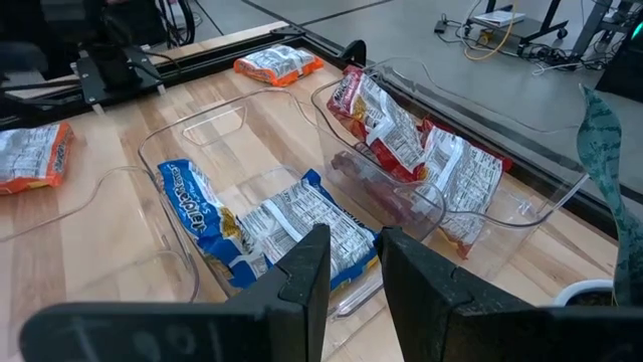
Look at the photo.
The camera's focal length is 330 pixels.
Checking the point at 414,162 against the point at 308,290, the one with less depth is the point at 308,290.
By my estimate, the point at 441,64 is 255.0 cm from the camera.
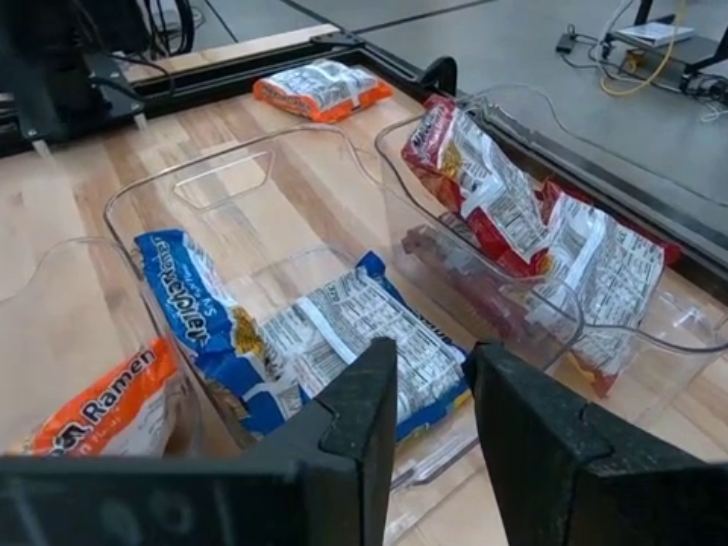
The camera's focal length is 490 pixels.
Checking the point at 411,184 against the point at 125,176, the one with less depth is the point at 411,184.
By my estimate, the point at 70,166 is 53.3 cm from the camera.
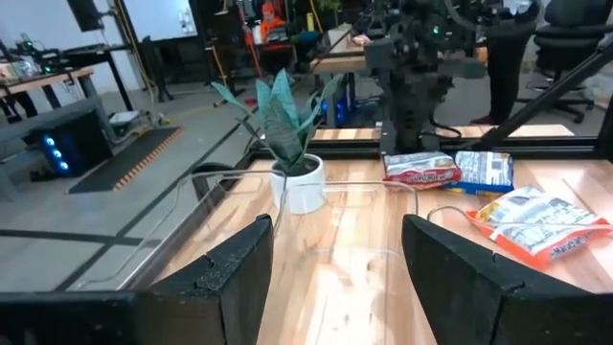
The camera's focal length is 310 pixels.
Checking the point at 304,331 against the point at 61,241, the one with less depth is the point at 304,331.
By my estimate, the point at 380,248 is 46.5 cm from the camera.
